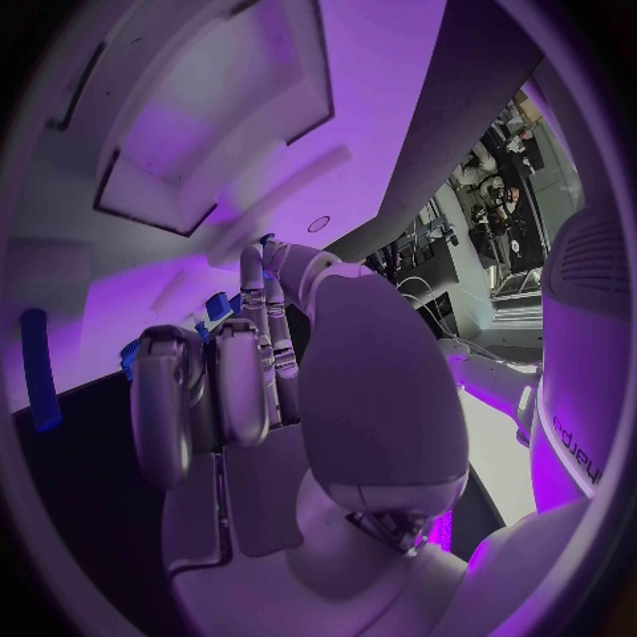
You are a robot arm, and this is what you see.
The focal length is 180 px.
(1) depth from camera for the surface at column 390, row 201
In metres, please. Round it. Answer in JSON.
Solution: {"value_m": 0.22}
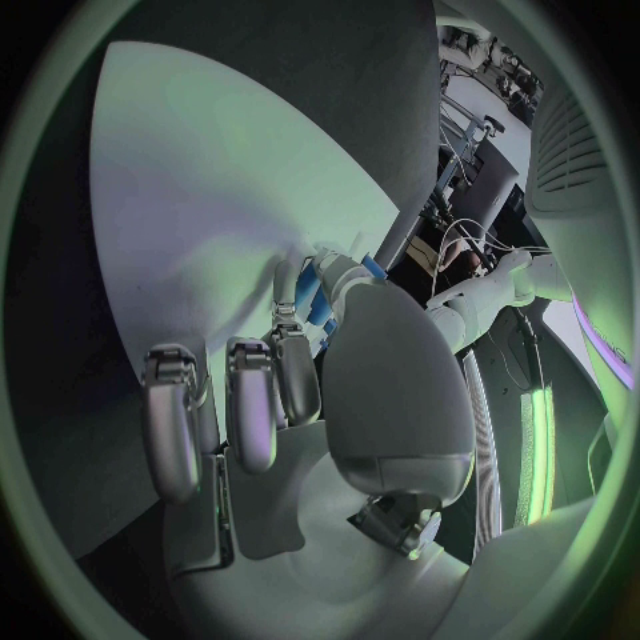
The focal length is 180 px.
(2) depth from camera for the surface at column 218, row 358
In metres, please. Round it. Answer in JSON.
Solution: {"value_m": 0.13}
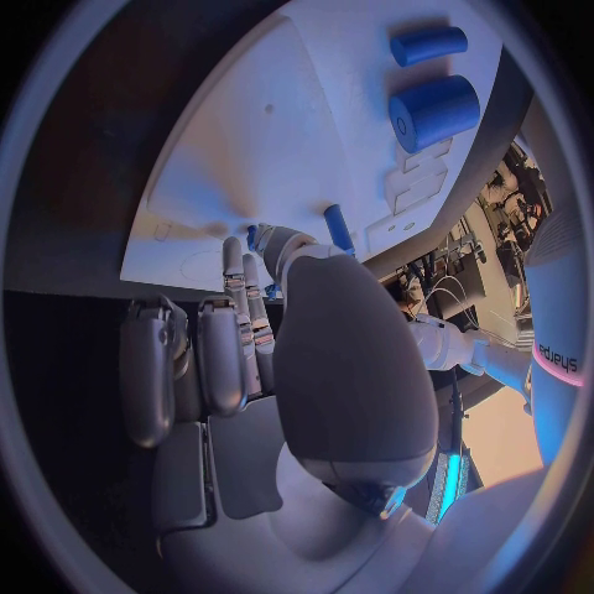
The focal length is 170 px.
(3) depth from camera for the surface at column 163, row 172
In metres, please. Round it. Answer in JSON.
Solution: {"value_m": 0.07}
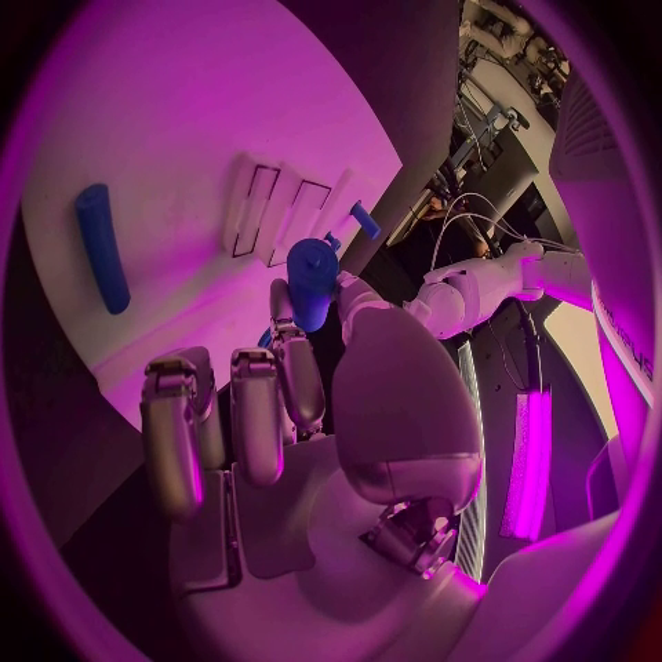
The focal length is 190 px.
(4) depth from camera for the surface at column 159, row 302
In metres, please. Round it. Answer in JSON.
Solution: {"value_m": 0.09}
